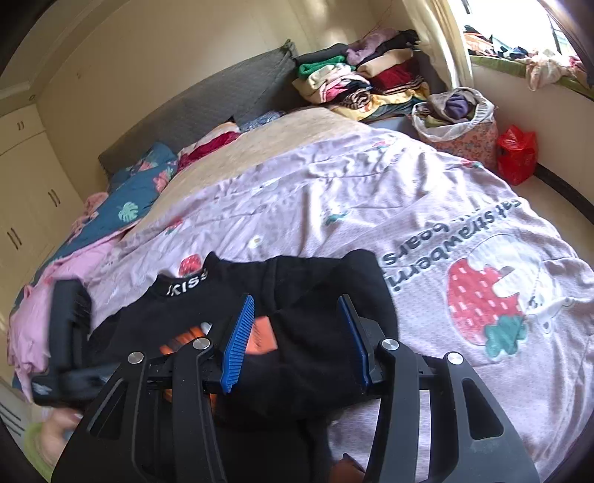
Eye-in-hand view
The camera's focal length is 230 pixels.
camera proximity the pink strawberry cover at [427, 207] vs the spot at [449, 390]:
the spot at [449, 390]
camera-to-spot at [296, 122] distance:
44 inches
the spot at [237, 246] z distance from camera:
15 inches
